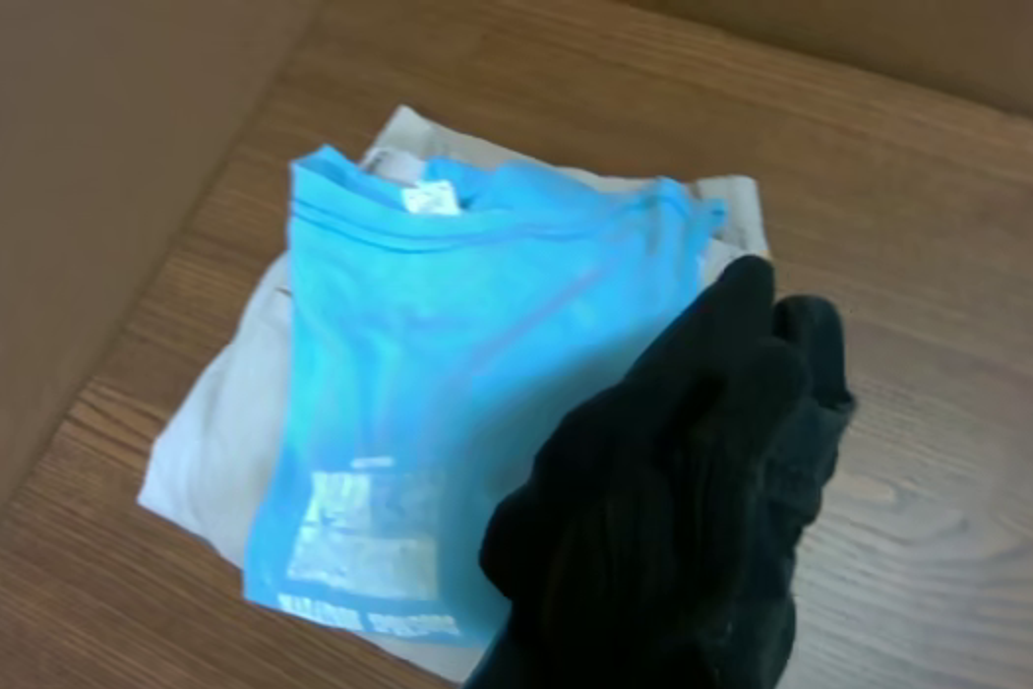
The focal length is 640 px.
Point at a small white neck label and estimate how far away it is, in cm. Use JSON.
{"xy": [431, 195], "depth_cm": 32.9}
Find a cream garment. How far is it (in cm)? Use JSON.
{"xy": [215, 420], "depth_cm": 32.6}
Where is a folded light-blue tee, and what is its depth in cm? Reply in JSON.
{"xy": [463, 333], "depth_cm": 29.8}
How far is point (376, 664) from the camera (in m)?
0.34
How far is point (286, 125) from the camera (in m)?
0.44
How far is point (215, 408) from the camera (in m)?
0.33
